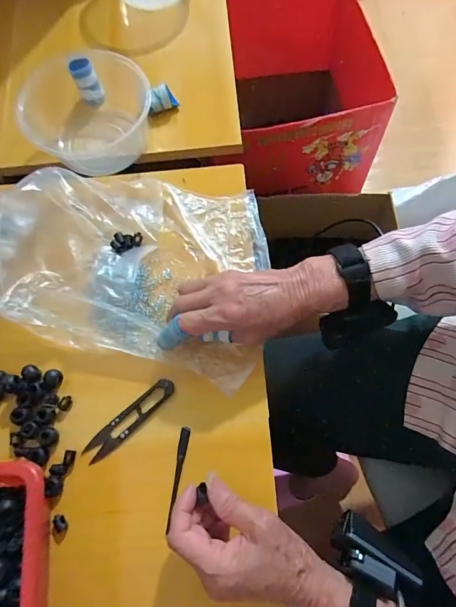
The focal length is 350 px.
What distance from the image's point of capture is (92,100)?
482 mm

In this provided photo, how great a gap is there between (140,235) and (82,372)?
15.9cm

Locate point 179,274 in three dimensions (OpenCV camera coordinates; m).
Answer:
(-0.049, -0.029, 0.393)

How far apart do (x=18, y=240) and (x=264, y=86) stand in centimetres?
78.6

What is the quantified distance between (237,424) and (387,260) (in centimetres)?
20.3

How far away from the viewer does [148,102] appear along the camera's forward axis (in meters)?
0.458

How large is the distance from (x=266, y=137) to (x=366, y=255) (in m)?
0.439

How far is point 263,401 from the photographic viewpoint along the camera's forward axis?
0.337 m

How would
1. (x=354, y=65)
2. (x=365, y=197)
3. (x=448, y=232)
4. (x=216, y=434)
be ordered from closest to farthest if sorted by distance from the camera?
1. (x=448, y=232)
2. (x=216, y=434)
3. (x=365, y=197)
4. (x=354, y=65)

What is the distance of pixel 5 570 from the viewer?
10.19 inches

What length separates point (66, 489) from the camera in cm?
32.3

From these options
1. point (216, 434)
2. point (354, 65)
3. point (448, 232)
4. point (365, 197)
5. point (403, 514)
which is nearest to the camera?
point (448, 232)

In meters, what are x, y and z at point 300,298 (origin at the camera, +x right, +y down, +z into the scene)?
(0.066, -0.002, 0.313)

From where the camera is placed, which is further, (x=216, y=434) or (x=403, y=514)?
(x=403, y=514)

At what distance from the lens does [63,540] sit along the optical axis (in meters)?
0.310

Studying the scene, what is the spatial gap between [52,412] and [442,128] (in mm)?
1234

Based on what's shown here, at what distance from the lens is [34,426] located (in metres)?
0.341

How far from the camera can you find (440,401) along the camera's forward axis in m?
0.341

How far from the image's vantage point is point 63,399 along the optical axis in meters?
0.348

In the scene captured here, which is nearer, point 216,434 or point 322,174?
point 216,434

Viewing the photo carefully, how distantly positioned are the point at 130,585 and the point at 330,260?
33.7 centimetres

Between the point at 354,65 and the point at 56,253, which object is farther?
the point at 354,65

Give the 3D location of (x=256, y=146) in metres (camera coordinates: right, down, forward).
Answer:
(0.057, -0.283, 0.680)
